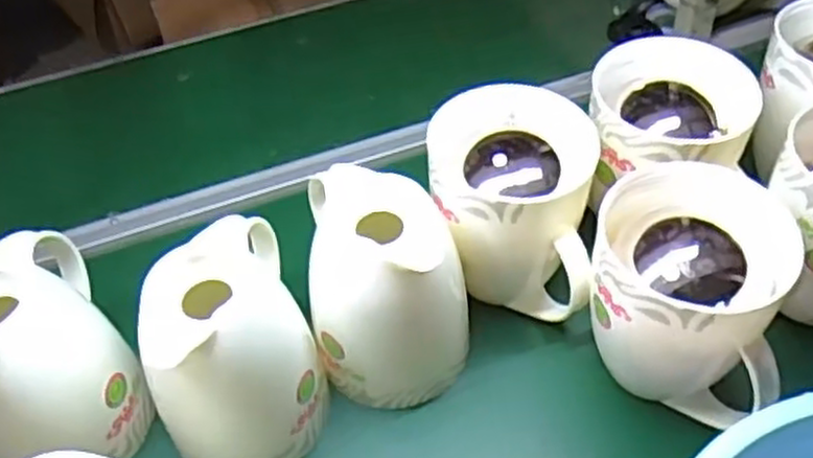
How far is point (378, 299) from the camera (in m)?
0.643
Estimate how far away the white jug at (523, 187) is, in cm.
75.5
